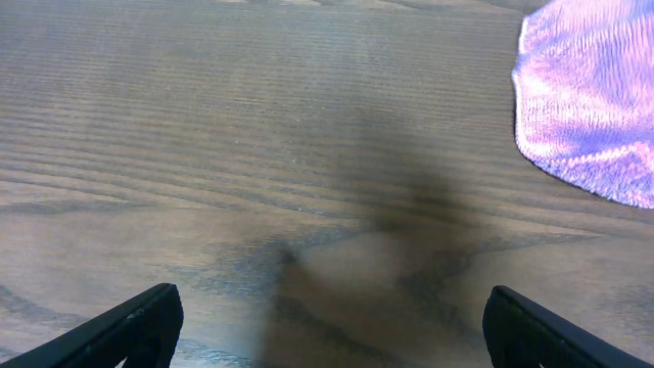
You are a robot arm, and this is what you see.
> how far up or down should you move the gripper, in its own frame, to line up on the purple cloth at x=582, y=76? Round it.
0.04 metres up
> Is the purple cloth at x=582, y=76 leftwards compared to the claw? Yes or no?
no
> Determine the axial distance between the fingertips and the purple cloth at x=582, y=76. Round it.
0.16 metres
